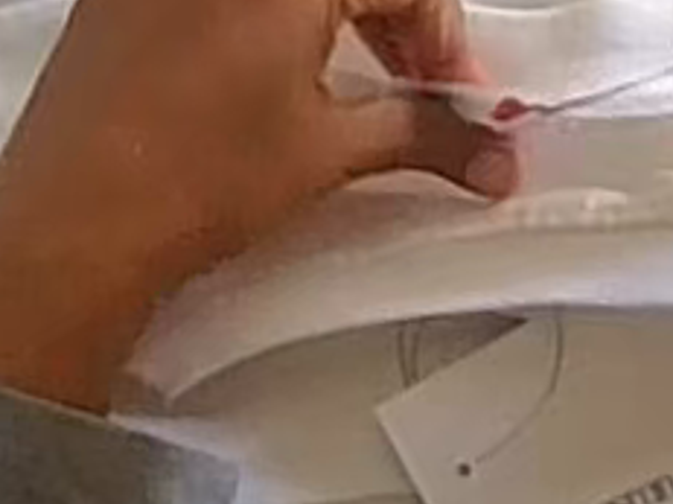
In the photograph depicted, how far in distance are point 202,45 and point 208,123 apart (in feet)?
0.056

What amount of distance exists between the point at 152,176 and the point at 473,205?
91mm

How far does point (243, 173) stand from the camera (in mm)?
376

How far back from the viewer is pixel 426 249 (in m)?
0.418

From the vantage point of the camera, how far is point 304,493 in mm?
409

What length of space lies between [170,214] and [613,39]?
136mm

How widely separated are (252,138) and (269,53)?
0.060ft

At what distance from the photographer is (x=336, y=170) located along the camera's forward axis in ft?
1.299

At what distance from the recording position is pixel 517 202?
423mm

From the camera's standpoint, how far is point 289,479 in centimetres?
40.8

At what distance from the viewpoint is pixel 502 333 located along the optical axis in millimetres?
410

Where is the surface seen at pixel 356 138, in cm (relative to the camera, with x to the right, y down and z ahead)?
(0.5, -2.6, 40.0)

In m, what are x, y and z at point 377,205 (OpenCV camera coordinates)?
(0.010, -0.011, 0.423)

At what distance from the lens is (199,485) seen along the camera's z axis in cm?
38.3

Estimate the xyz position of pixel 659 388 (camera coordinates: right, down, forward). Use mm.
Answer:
(74, 32, 405)

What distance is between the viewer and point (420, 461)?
407 millimetres
